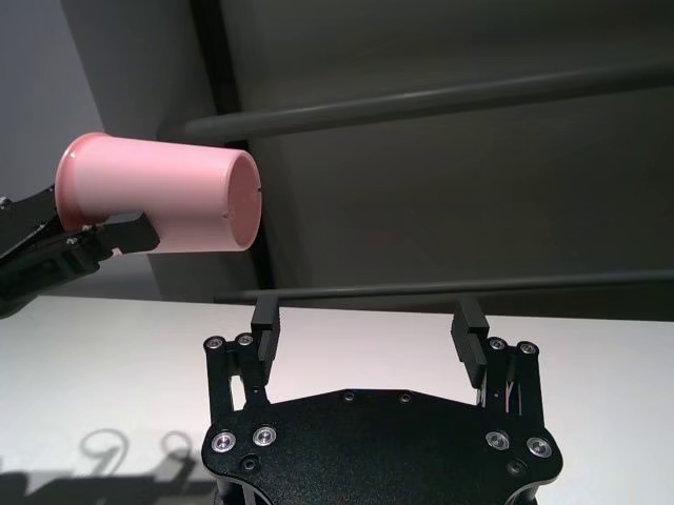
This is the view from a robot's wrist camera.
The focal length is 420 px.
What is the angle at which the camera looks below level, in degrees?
21
